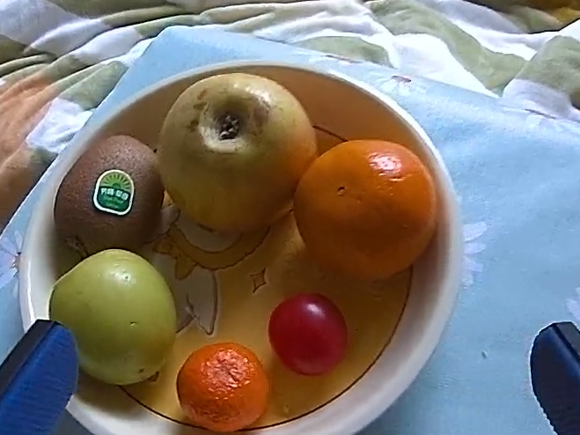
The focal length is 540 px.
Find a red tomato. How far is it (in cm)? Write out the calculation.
Location: (307, 334)
Opposite edges: (282, 301), (334, 367)
Apparent size = sqrt((334 - 282)**2 + (367 - 301)**2) = 84 px
True size ~ 3.3 cm
Depth = focal length * true size / apparent size = 540 * 3.3 / 84 = 21.2 cm
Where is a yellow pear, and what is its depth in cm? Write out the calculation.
Location: (232, 151)
Opposite edges: (192, 221), (272, 80)
Apparent size = sqrt((272 - 192)**2 + (221 - 80)**2) = 162 px
True size ~ 7.0 cm
Depth = focal length * true size / apparent size = 540 * 7.0 / 162 = 23.3 cm
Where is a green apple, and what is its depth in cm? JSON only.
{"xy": [114, 313], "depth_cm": 19.0}
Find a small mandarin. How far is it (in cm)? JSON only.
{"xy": [222, 385], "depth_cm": 19.0}
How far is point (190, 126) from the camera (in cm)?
21.9
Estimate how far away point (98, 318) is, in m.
0.19
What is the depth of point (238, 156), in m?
0.22
